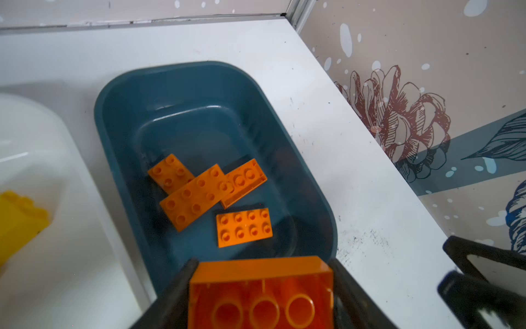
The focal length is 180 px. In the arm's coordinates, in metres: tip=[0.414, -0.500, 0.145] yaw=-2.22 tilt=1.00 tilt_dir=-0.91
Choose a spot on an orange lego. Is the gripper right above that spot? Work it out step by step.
Orange lego: at (260, 284)
Spot straight below the gripper: (262, 265)
Offset right in the picture ≈ -0.007 m
Offset up in the picture ≈ -0.006 m
Picture right, in the arm's axes = (cos(yaw), sin(yaw)) = (cos(-2.22), sin(-2.22)) = (-0.605, -0.797)
Picture up, in the arm's axes = (-sin(yaw), cos(yaw)) = (0.797, -0.605)
Move = offset right × picture right + offset up × picture up = -0.007 × (-0.605, -0.797) + (-0.006) × (0.797, -0.605) = (-0.001, 0.009) m
New position = tip + move = (0.414, -0.500) + (-0.001, 0.009) = (0.413, -0.491) m
Distance to move = √((-0.001)² + 0.009²) = 0.009 m
Lined up (within 0.02 m)? 0.009 < 0.02, so yes
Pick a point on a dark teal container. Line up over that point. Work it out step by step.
Dark teal container: at (127, 93)
Spot straight below the gripper: (262, 265)
Offset right in the picture ≈ -0.111 m
Offset up in the picture ≈ 0.138 m
Picture right, in the arm's axes = (cos(yaw), sin(yaw)) = (cos(-2.22), sin(-2.22)) = (-0.605, -0.797)
Picture up, in the arm's axes = (-sin(yaw), cos(yaw)) = (0.797, -0.605)
Move = offset right × picture right + offset up × picture up = -0.111 × (-0.605, -0.797) + 0.138 × (0.797, -0.605) = (0.177, 0.005) m
New position = tip + move = (0.414, -0.500) + (0.177, 0.005) = (0.591, -0.495) m
Distance to move = √(0.177² + 0.005²) = 0.177 m
Already lined up (within 0.02 m)? 0.177 ≥ 0.02, so no
